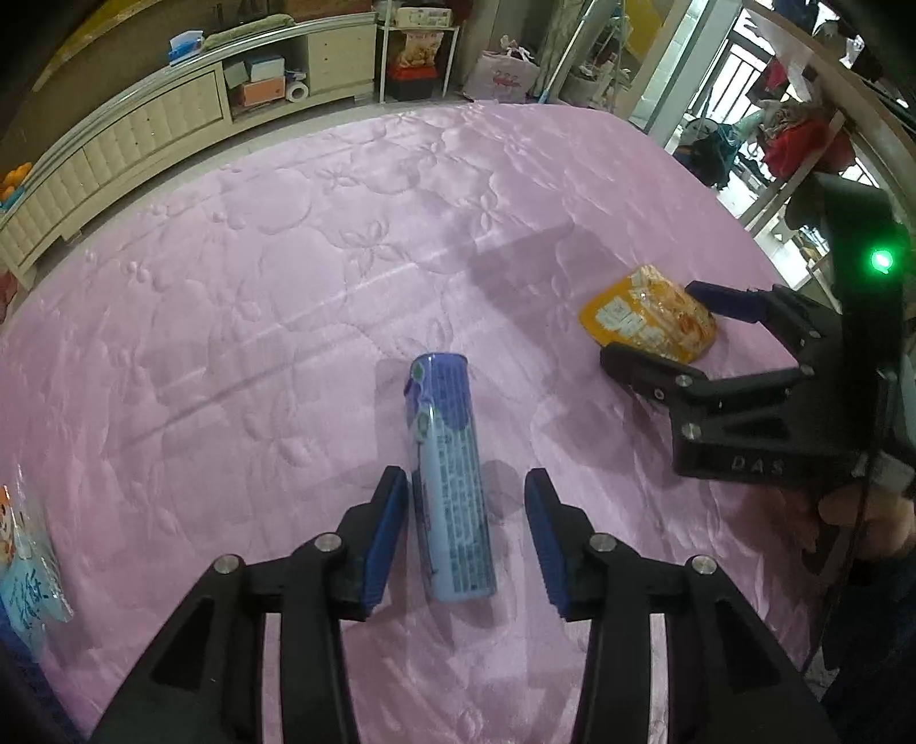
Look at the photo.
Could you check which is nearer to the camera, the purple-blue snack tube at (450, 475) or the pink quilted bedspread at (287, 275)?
the purple-blue snack tube
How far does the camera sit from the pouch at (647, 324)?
16.8 cm
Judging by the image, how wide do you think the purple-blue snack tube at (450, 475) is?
2.3 cm
